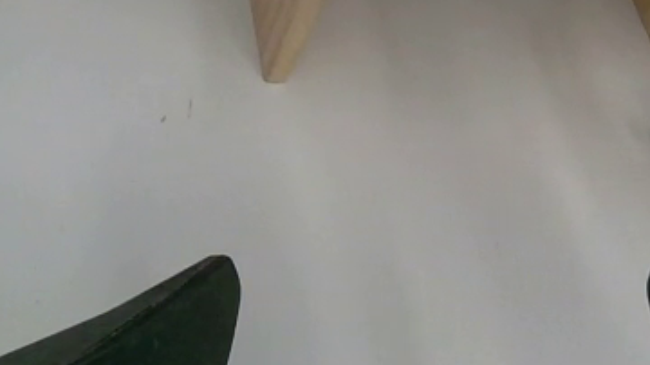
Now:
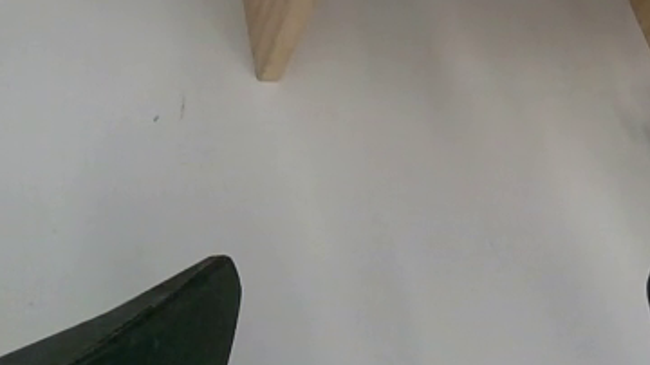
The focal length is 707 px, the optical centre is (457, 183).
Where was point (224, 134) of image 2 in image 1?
[231, 135]
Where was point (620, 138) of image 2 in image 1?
[625, 142]
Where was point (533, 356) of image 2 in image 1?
[537, 359]
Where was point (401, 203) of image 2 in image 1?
[406, 205]
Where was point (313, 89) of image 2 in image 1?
[319, 91]
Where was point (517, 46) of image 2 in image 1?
[522, 49]
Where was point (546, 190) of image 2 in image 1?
[550, 194]
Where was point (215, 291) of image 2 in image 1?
on the gripper
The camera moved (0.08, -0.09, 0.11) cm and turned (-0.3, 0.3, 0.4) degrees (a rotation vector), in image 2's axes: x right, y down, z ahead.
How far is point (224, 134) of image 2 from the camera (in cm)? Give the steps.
Same point in image 1: (231, 135)
Lens distortion: small
Corrected for the turn = (231, 135) rotated by (0.3, -0.3, -0.4) degrees = (226, 133)
Parallax in x = 226 − 224 = 2 px, too small to triangulate
Estimated depth ≈ 43.3 cm
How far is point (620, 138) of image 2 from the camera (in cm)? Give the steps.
Same point in image 1: (625, 142)
Lens distortion: small
Corrected for the turn = (625, 142) rotated by (0.3, -0.3, -0.4) degrees = (621, 137)
Parallax in x = 621 − 620 = 1 px, too small to triangulate
Estimated depth ≈ 59.6 cm
